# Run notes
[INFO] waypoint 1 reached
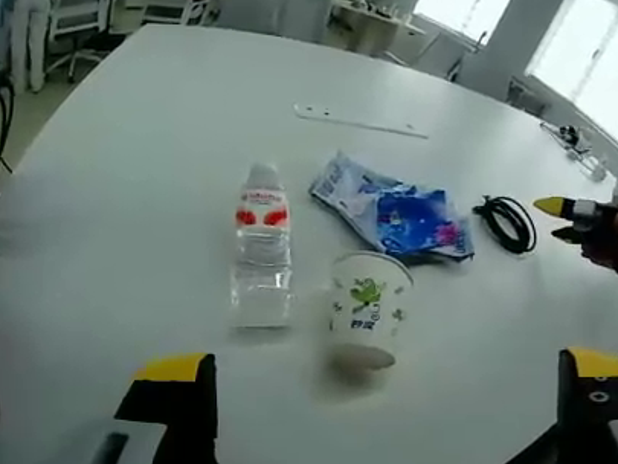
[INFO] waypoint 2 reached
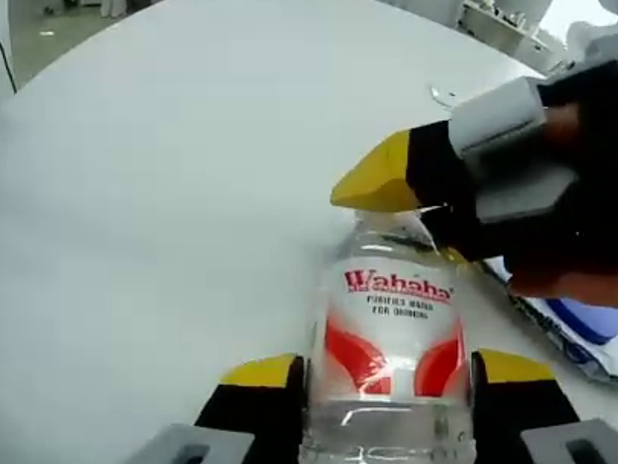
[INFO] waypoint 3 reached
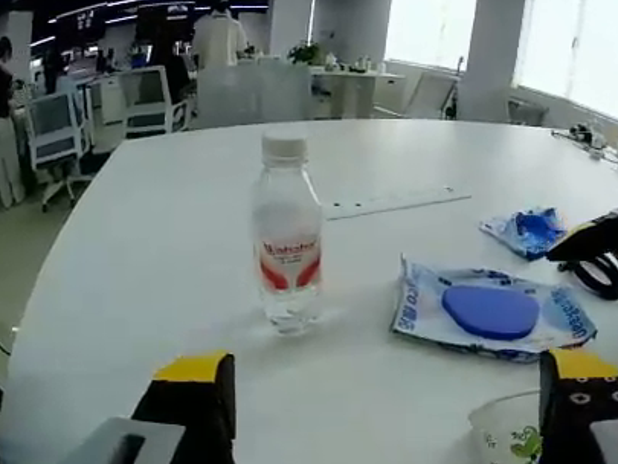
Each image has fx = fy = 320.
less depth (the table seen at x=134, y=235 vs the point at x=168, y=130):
The table seen at x=134, y=235.
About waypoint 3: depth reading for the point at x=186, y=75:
2.410 meters.
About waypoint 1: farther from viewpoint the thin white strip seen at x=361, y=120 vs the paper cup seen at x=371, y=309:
The thin white strip.
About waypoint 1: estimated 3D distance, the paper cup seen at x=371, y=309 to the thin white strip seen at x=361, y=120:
0.463 meters.
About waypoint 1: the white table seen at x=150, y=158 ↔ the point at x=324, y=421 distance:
0.352 meters.
